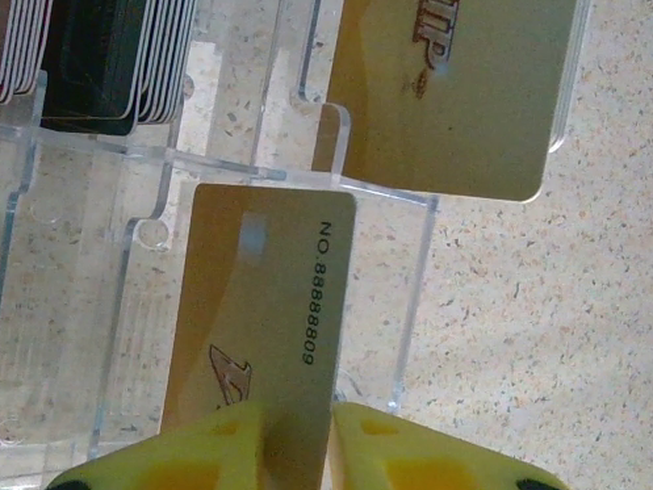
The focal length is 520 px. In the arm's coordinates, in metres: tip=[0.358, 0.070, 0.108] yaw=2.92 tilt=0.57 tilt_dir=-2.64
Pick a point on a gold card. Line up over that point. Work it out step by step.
Gold card: pixel (264, 284)
Going straight down, the gripper lands at: (299, 427)
Gap right in the picture ~ -0.003 m
Gap up in the picture ~ 0.025 m
Picture right, in the arm's axes = (cos(yaw), sin(yaw)) = (cos(2.92), sin(2.92)) = (-0.976, 0.220)
Picture up, in the arm's axes = (-sin(yaw), cos(yaw)) = (-0.220, -0.976)
Move = gap right * picture right + gap up * picture up = -0.003 * (-0.976, 0.220) + 0.025 * (-0.220, -0.976) = (-0.003, -0.025) m
Target = tip + move = (0.358, 0.070) + (-0.003, -0.025) = (0.355, 0.045) m
Distance to move = sqrt((-0.003)**2 + (-0.025)**2) = 0.025 m
Already lined up (within 0.02 m)? 0.025 >= 0.02, so no
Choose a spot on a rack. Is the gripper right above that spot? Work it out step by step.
Rack: pixel (93, 153)
Going straight down, the gripper lands at: (299, 427)
Gap right in the picture ~ -0.025 m
Gap up in the picture ~ 0.055 m
Picture right, in the arm's axes = (cos(yaw), sin(yaw)) = (cos(2.92), sin(2.92)) = (-0.976, 0.220)
Picture up, in the arm's axes = (-sin(yaw), cos(yaw)) = (-0.220, -0.976)
Move = gap right * picture right + gap up * picture up = -0.025 * (-0.976, 0.220) + 0.055 * (-0.220, -0.976) = (0.012, -0.059) m
Target = tip + move = (0.358, 0.070) + (0.012, -0.059) = (0.370, 0.011) m
Distance to move = sqrt(0.012**2 + (-0.059)**2) = 0.060 m
Lined up (within 0.02 m)? 0.060 >= 0.02, so no
